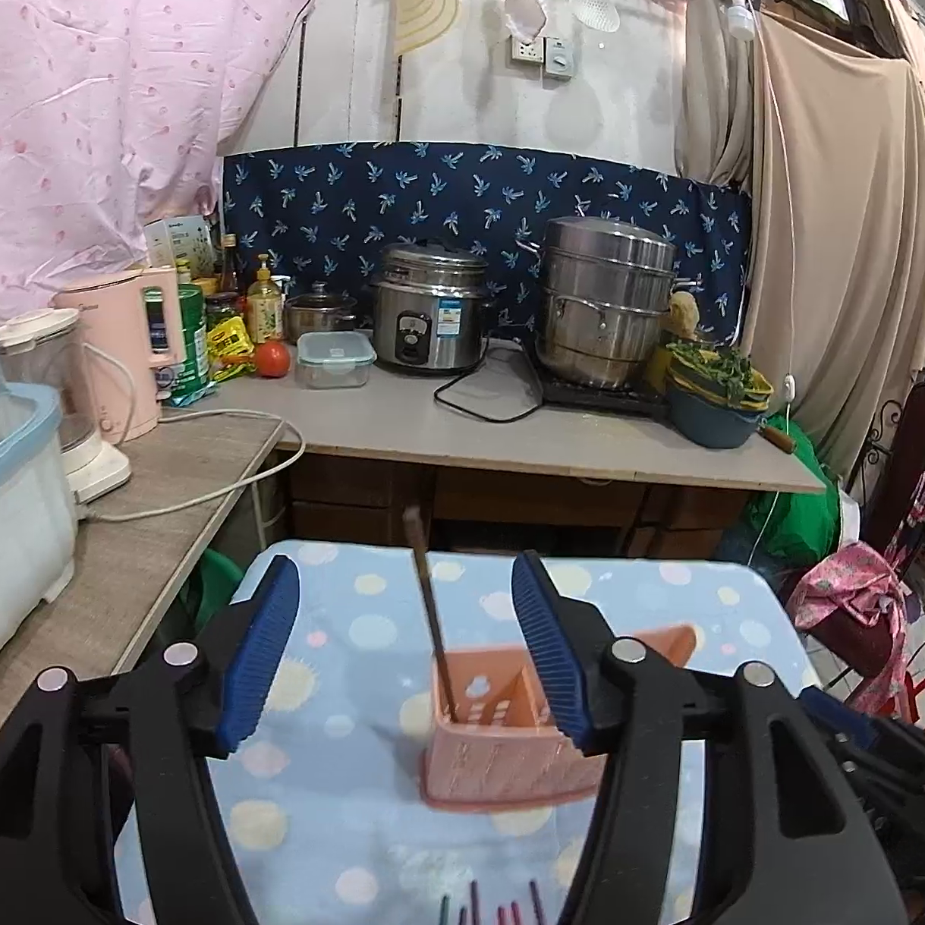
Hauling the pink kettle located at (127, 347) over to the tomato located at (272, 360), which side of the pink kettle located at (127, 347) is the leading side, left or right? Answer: Right
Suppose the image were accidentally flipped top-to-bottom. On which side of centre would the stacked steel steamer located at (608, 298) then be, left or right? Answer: Right
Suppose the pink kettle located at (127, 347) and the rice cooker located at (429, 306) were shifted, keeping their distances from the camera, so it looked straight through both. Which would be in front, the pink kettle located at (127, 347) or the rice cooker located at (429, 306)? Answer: The pink kettle
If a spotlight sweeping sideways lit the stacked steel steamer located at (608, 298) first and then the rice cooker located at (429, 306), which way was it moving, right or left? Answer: Left
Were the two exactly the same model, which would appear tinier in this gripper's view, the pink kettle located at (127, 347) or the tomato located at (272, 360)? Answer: The tomato
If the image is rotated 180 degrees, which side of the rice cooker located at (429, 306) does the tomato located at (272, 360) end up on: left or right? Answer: Right
